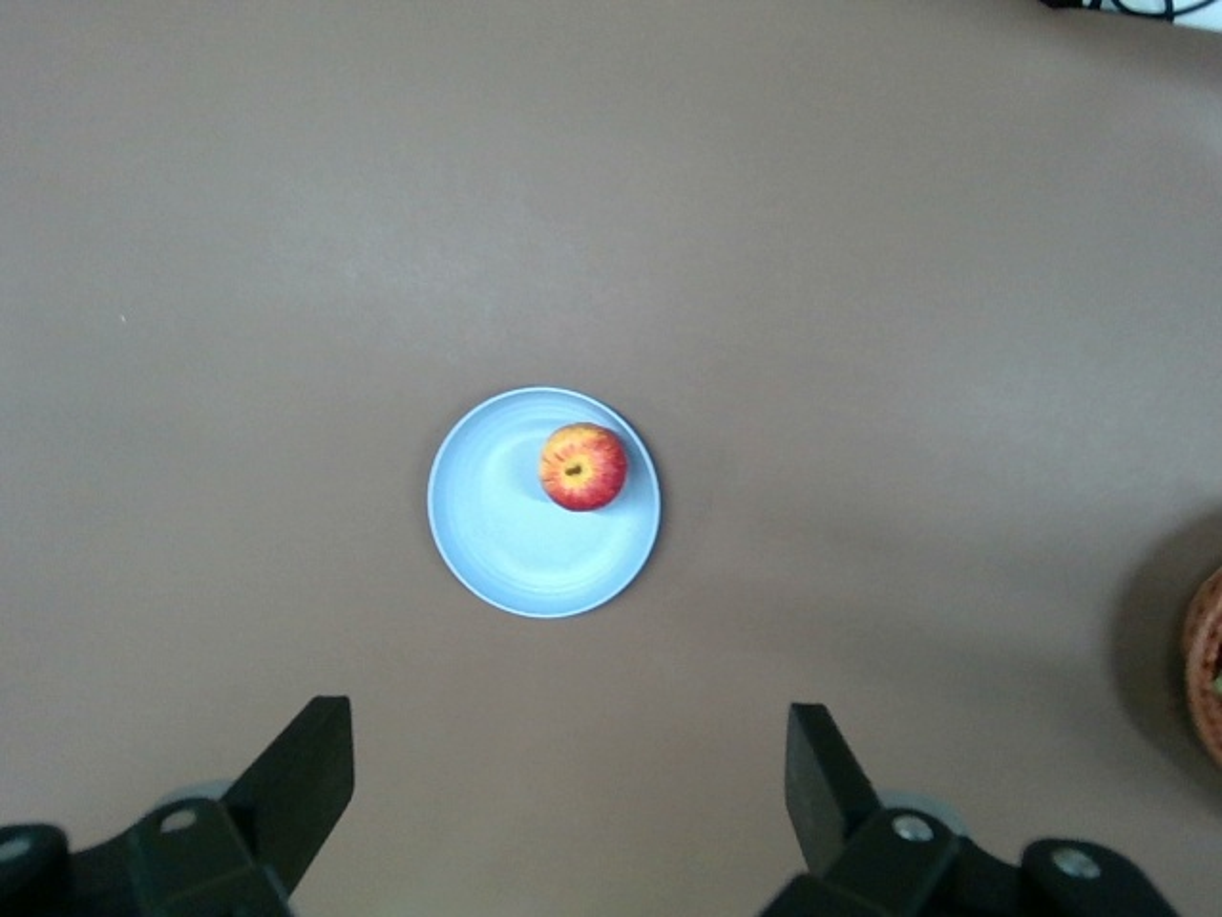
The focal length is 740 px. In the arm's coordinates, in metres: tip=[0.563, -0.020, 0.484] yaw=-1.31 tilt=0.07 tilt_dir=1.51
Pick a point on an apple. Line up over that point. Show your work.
Apple: pixel (583, 463)
Going straight down, the gripper lands at: (642, 501)
Offset right in the picture: about -0.045 m
Offset up in the picture: about 0.037 m
Picture right, in the arm's axes = (cos(yaw), sin(yaw)) = (cos(-1.31), sin(-1.31)) = (0.258, -0.966)
Picture up, in the arm's axes = (-sin(yaw), cos(yaw)) = (0.966, 0.258)
Move = offset right * picture right + offset up * picture up = -0.045 * (0.258, -0.966) + 0.037 * (0.966, 0.258) = (0.024, 0.053) m
New position = tip + move = (0.563, -0.020) + (0.024, 0.053) = (0.587, 0.033) m
Length of the move = sqrt(0.024^2 + 0.053^2) = 0.058 m
Lined up already (within 0.02 m)? 0.058 >= 0.02, so no
